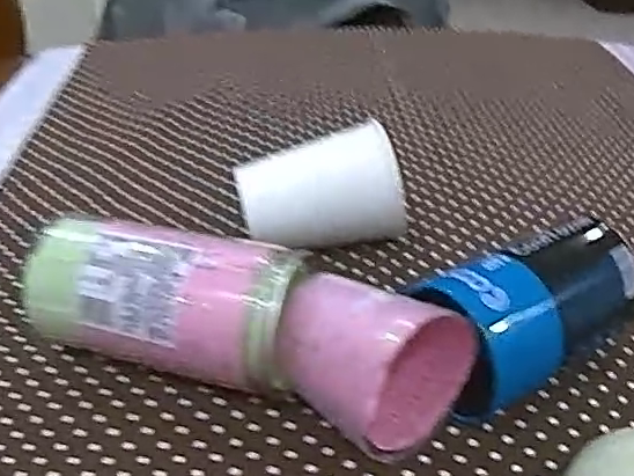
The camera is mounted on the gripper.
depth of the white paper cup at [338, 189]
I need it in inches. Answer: 15.1 inches
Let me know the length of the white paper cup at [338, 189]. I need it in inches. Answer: 3.5 inches
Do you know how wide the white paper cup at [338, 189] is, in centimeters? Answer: 5.9 centimeters
